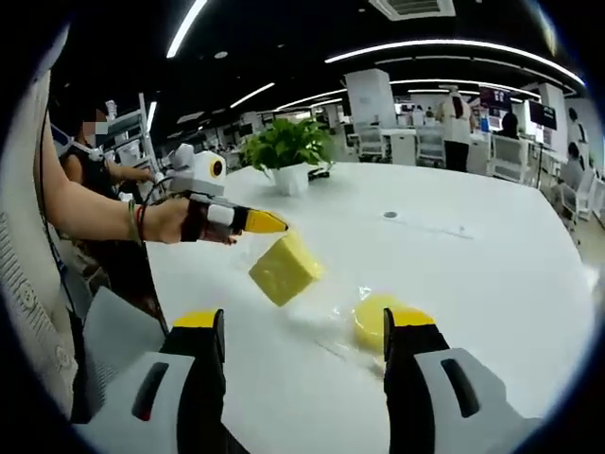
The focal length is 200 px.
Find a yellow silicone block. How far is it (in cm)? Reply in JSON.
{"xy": [286, 270], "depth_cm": 23.8}
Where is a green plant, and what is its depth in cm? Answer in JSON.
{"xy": [290, 144], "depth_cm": 72.3}
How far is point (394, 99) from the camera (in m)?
4.618
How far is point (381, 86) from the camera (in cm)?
408.5
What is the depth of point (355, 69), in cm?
410.6
